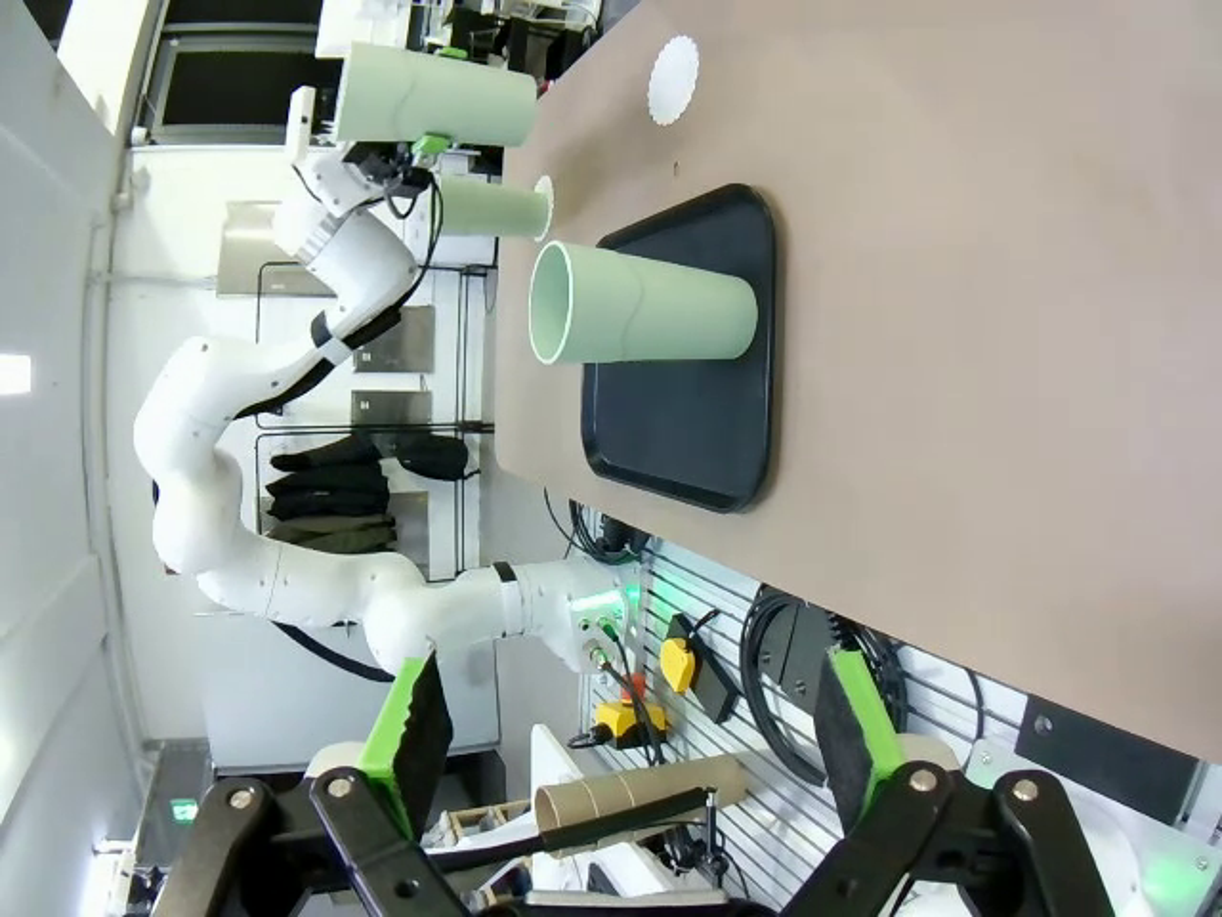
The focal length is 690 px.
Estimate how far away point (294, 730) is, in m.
3.980
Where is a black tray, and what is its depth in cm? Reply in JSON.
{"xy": [676, 428], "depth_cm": 63.3}
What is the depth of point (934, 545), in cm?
37.0
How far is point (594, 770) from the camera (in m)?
1.180
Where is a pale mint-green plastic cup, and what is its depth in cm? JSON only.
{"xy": [604, 306], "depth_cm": 44.9}
